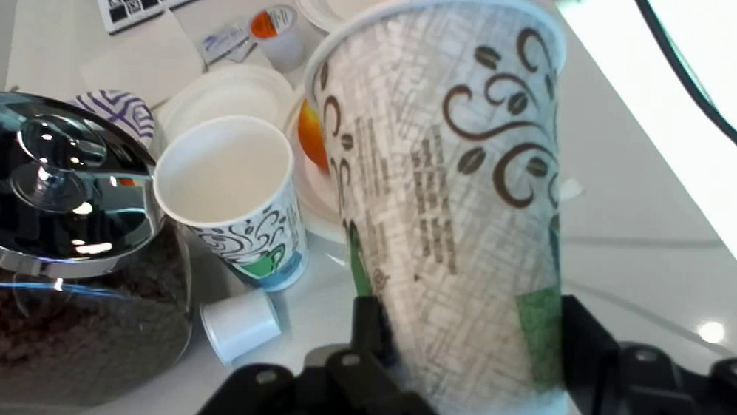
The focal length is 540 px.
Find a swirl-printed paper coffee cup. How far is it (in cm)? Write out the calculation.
Pixel: (433, 75)
Edges: (341, 214), (557, 214)
Span in the image = 557 − 341 = 216 px
Physical span ≈ 6.0 cm
Depth = focal length × physical span / span in the image = 540 × 6.0 / 216 = 15.0 cm
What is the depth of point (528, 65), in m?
0.141
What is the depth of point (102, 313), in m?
0.338
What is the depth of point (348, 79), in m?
0.145
